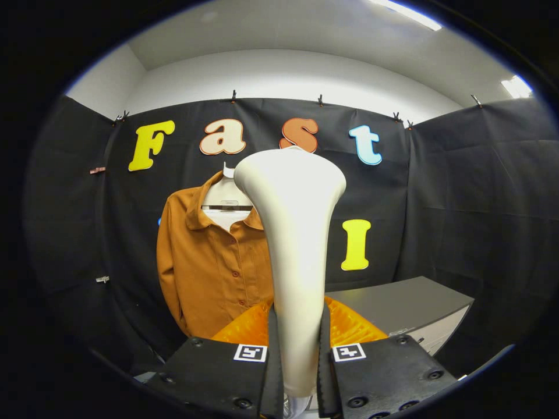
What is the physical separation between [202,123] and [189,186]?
1.271 ft

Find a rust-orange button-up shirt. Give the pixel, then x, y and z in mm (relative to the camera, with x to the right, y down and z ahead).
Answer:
(209, 261), at (-183, 149, 450)

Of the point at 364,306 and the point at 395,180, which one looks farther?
the point at 395,180

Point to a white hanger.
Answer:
[225,201]

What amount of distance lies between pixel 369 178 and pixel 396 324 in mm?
851

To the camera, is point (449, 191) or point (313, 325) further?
point (449, 191)

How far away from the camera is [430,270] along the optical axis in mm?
790

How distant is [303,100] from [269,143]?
1.271ft

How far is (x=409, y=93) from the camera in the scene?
3.422ft

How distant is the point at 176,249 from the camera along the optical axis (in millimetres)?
439

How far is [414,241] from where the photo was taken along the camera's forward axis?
917 mm

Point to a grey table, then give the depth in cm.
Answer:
(407, 305), 39.4 cm

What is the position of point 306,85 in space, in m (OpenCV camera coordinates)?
(0.140, -0.900, 0.952)

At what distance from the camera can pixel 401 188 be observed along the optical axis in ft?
3.238

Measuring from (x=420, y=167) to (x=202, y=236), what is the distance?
3.997ft

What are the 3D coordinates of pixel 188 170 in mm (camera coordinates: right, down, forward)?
(-440, -218, 832)

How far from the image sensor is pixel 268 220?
119mm

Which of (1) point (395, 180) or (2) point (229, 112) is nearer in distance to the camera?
(2) point (229, 112)

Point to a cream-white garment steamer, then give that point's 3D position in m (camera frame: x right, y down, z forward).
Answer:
[295,244], at (0.009, 0.023, 0.109)

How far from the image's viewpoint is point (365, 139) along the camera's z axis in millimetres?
949

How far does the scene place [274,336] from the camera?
81mm
